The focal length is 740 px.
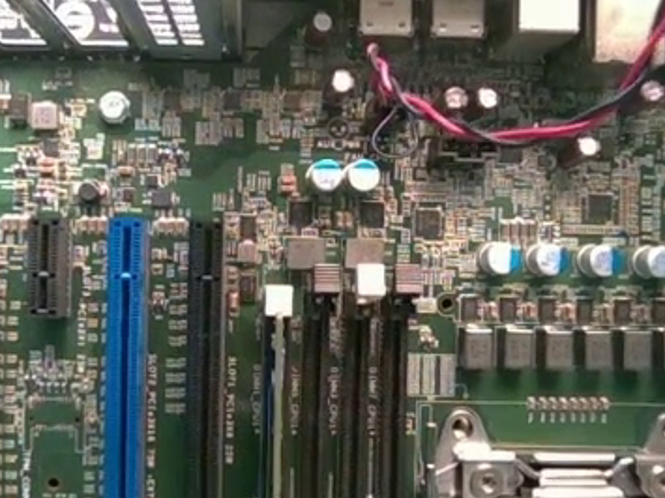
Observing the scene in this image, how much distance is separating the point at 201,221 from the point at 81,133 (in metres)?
0.042

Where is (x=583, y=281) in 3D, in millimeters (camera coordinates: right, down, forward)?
(67, 9, 205)

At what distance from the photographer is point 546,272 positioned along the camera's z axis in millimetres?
196

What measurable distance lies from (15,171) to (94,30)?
0.044 metres

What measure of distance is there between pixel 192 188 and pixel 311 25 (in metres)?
0.052

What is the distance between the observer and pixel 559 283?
0.671 feet

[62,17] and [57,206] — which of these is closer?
[62,17]

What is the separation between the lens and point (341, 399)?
197 millimetres

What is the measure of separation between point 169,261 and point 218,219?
0.019 metres

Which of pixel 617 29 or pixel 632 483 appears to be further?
pixel 632 483

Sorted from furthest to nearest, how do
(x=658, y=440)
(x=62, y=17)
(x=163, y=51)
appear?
1. (x=658, y=440)
2. (x=163, y=51)
3. (x=62, y=17)

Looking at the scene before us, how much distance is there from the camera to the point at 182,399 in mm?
194

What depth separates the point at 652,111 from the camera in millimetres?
208

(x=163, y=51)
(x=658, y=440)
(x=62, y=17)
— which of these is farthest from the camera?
(x=658, y=440)

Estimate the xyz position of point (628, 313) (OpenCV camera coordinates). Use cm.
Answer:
(7.9, 1.7, 20.6)

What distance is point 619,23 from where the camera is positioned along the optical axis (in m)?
0.175

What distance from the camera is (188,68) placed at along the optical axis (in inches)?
7.66

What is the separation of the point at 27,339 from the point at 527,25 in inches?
5.82

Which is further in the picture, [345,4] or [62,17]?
[345,4]

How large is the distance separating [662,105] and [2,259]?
183mm

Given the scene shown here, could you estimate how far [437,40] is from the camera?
0.188 meters

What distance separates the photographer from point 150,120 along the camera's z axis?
0.193 metres

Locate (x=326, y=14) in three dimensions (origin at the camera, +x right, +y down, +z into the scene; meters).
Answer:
(-0.002, -0.062, 0.194)
